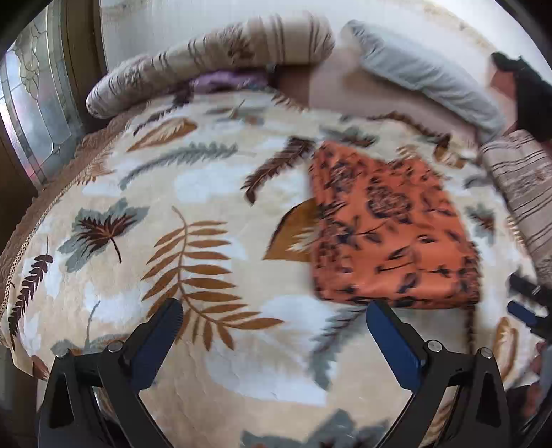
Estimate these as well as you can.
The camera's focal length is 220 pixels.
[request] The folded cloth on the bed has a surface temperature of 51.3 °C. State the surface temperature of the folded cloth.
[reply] 51.3 °C
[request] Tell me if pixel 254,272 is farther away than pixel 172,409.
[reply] yes
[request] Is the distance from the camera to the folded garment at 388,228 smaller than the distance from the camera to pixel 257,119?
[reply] yes
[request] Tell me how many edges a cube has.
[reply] A cube has 12 edges.
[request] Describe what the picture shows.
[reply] A folded orange-red cloth with dark patterns lies on a bed covered in a leaf-print sheet, with pillows at the far end and dark gripper fingers at the bottom of the view.
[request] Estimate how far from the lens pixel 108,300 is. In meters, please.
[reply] about 0.178 m
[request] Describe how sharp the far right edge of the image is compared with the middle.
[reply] Blurrier, with colour fringing
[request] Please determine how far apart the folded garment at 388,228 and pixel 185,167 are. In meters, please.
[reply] about 0.313 m
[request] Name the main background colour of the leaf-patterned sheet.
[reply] Cream or off-white
